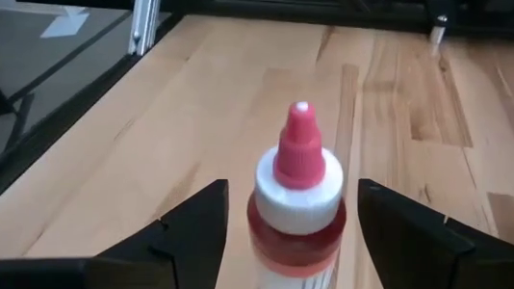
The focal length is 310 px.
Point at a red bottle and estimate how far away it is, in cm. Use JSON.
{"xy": [296, 204], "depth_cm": 8.8}
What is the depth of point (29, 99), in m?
1.71
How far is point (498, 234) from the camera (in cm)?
17.7
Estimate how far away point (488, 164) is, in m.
0.21
